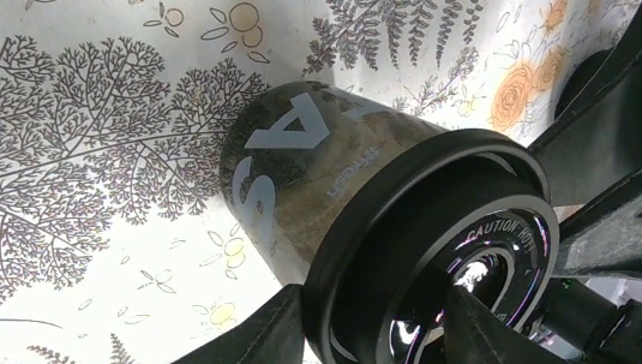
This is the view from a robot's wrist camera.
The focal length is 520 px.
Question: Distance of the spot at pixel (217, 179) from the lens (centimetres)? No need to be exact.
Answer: 21 centimetres

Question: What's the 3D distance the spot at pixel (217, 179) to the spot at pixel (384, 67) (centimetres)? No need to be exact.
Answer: 9 centimetres

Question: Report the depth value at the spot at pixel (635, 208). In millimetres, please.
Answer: 152 millimetres

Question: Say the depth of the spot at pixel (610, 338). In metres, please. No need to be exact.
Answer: 0.47 metres

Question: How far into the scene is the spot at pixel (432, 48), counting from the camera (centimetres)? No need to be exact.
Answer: 25 centimetres

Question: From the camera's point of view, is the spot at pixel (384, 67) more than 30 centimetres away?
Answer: nope

